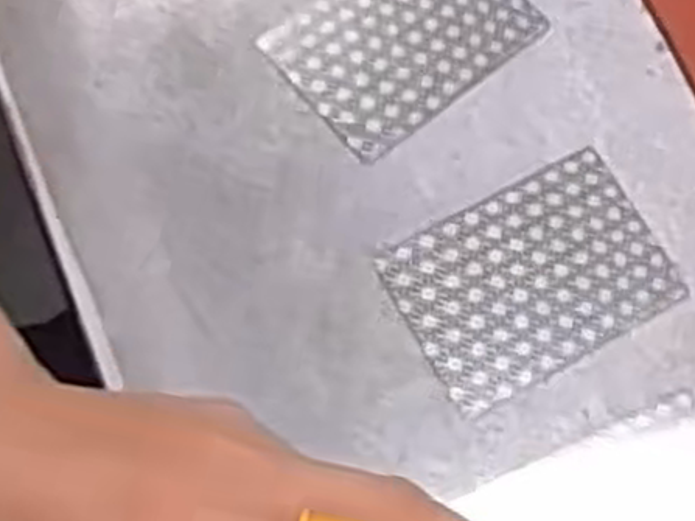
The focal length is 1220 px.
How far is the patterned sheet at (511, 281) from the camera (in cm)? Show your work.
Endpoints: (418, 347), (645, 219)
True size: about 8.6 cm
Apparent size = sqrt((645 - 418)^2 + (347 - 219)^2) = 261 px
Distance from the camera = focal length * true size / apparent size = 1220 * 8.6 / 261 = 40.2 cm
